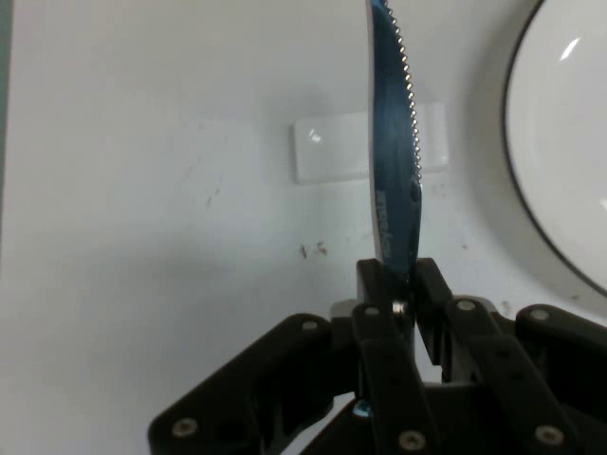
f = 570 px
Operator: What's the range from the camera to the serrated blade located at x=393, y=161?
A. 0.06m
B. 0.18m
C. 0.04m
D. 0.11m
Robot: B
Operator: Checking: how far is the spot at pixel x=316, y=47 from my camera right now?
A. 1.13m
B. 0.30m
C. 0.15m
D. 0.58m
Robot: B
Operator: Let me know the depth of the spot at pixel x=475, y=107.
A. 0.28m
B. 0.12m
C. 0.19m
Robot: A
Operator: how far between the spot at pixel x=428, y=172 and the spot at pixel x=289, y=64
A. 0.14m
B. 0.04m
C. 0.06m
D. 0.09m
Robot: D
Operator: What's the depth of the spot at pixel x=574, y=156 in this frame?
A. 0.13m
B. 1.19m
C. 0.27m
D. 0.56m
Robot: C
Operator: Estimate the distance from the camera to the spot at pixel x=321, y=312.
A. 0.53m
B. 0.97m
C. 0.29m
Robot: C
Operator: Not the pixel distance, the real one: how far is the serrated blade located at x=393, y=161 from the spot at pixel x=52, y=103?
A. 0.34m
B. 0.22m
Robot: B
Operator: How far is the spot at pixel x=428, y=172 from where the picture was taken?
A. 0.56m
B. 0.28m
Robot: B
